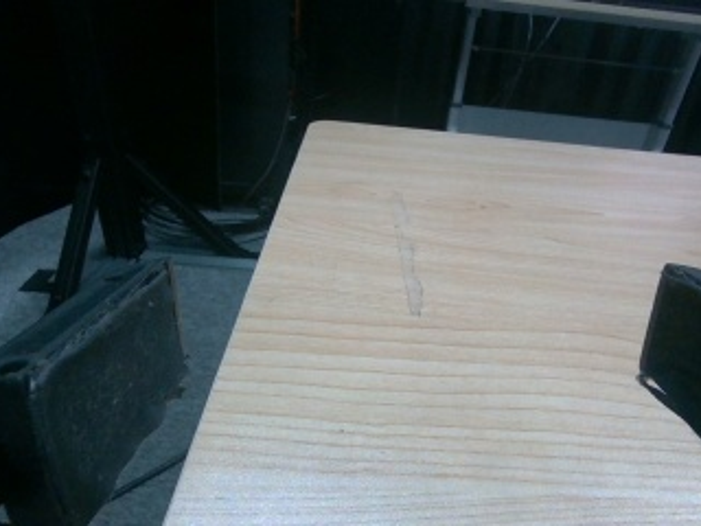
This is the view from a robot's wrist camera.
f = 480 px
Estimate the distance between the camera and point x=515, y=415. Answer: 7.2 inches.
Estimate the distance between the camera and point x=228, y=143. Answer: 54.5 inches.
Estimate the distance between the camera and point x=198, y=172. Answer: 54.9 inches.
Estimate the distance between the camera and point x=277, y=395. Answer: 7.2 inches.
Estimate the distance between the camera and point x=649, y=248. Answer: 11.9 inches.
Estimate the distance between the camera and point x=307, y=494. Answer: 5.9 inches.
